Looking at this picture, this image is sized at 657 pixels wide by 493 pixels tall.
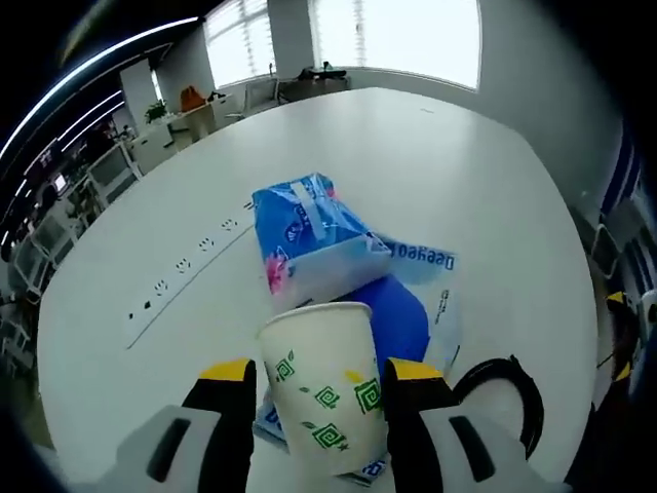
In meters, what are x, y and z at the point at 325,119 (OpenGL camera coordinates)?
(0.001, 0.444, -0.583)

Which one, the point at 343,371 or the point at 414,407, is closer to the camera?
the point at 414,407

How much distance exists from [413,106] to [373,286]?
1005 mm

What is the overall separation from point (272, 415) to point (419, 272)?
171 mm

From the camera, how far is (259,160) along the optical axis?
41.2 cm

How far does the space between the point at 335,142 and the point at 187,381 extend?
50.7cm

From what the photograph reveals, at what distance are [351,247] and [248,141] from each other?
52.8 cm

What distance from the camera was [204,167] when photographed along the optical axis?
437 mm

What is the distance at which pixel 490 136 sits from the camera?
1.845 feet

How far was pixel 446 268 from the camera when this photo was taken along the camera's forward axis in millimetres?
183

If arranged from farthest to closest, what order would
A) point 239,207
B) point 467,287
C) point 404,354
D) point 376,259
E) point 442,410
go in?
1. point 239,207
2. point 467,287
3. point 376,259
4. point 404,354
5. point 442,410

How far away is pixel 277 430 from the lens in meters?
0.109

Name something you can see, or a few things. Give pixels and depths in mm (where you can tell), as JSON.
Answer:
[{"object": "white paper cup", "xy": [323, 395], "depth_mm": 80}, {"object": "blue tissue pack", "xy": [313, 241], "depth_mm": 157}, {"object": "white power strip", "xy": [191, 272], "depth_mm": 235}, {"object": "blue pouch", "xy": [406, 317], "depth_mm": 163}, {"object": "white table", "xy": [442, 164], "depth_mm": 369}, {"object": "black cable coil", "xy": [511, 403]}]

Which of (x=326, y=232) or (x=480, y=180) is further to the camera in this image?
(x=480, y=180)

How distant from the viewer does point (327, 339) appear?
0.298 feet

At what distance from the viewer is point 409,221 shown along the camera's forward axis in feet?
0.871

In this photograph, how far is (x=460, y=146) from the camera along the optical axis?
17.61 inches

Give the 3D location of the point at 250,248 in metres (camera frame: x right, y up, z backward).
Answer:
(-0.090, 0.015, -0.252)
